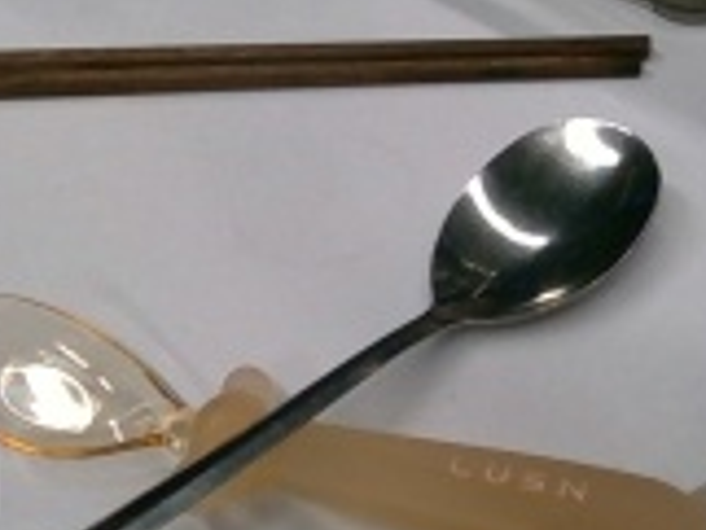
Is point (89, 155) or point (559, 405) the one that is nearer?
point (559, 405)

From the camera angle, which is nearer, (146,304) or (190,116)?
(146,304)

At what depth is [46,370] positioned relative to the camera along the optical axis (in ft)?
0.569

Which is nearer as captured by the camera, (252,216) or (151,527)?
(151,527)

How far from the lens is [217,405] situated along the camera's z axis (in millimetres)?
161

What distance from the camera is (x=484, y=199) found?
7.25 inches

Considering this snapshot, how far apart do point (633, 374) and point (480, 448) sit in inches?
1.41

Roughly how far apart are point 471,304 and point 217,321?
4.7 centimetres

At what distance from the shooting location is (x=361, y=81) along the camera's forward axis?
0.222 m

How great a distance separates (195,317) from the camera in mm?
180

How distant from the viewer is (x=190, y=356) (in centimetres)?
17.4

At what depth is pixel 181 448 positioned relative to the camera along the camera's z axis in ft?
0.513

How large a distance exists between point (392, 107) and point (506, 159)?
0.038 m

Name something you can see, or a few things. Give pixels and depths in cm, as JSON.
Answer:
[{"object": "metal spoon", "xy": [401, 335], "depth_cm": 16.3}]

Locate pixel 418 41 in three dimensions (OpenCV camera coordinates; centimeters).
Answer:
(1.5, -5.3, 22.6)

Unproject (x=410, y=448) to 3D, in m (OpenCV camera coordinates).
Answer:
(0.009, 0.028, 0.143)

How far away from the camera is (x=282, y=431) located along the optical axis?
0.477 ft

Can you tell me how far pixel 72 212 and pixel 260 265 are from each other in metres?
0.047
